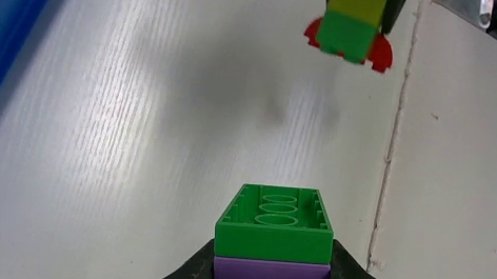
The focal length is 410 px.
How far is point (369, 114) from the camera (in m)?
0.39
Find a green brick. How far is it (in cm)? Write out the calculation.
Position in the image: (287, 228)
Endpoints: (219, 219), (331, 227)
Size in the image = √((331 − 219)² + (227 − 219)²) = 112 px
Actual size ≈ 3.1 cm
Depth = focal length × actual size ÷ size in the image = 410 × 3.1 ÷ 112 = 11.3 cm
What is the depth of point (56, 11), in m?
0.29
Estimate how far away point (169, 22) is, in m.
0.32
